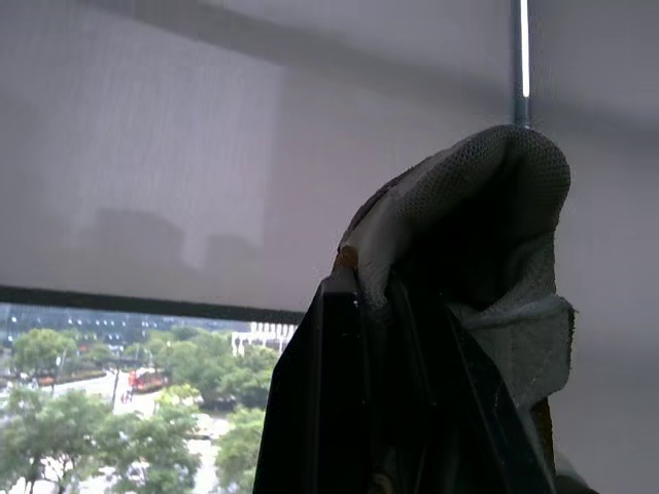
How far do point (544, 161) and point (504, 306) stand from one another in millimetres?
32

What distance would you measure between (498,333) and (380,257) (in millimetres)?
31

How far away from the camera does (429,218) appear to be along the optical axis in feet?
0.284

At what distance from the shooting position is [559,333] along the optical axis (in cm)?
8.9

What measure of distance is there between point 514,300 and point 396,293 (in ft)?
0.094

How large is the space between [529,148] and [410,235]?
30 millimetres

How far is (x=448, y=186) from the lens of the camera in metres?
0.084

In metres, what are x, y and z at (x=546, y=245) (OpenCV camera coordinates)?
(0.051, 0.000, 0.094)

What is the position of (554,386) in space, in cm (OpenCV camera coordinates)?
(5.1, 3.2, 9.1)

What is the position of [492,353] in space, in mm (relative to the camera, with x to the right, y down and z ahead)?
(36, 23, 88)

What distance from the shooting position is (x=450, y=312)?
0.077 metres

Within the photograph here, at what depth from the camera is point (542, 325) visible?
88 millimetres

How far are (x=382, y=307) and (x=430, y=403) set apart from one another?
2.4 cm

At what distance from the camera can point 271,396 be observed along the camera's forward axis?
0.216 feet

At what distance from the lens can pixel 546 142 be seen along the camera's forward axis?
8.3 cm

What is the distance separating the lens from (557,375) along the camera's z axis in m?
0.090

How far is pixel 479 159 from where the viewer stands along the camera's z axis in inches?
3.25
